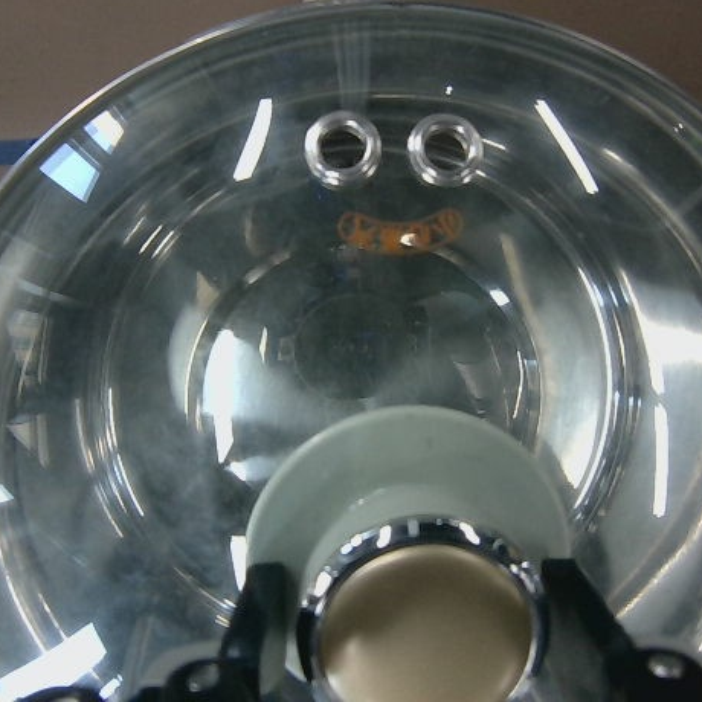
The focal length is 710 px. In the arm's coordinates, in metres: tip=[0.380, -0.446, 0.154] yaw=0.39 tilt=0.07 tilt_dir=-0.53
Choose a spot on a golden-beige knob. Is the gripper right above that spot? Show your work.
Golden-beige knob: at (420, 626)
Spot straight below the gripper: (412, 596)
Offset right in the image ~ -0.003 m
Offset up in the image ~ 0.015 m (measured parallel to the ground, though from here the point appears below the landing spot)
Image right, in the arm's axes = (cos(yaw), sin(yaw)) = (cos(0.39), sin(0.39)) = (0.925, 0.380)
Image up, in the arm's axes = (-sin(yaw), cos(yaw)) = (-0.380, 0.925)
Move = offset right * image right + offset up * image up = -0.003 * (0.925, 0.380) + 0.015 * (-0.380, 0.925) = (-0.008, 0.013) m
Target = tip + move = (0.380, -0.446) + (-0.008, 0.013) = (0.372, -0.433) m
Length of the move = sqrt((-0.008)**2 + 0.013**2) = 0.015 m
Lined up (within 0.02 m)? 0.015 < 0.02, so yes
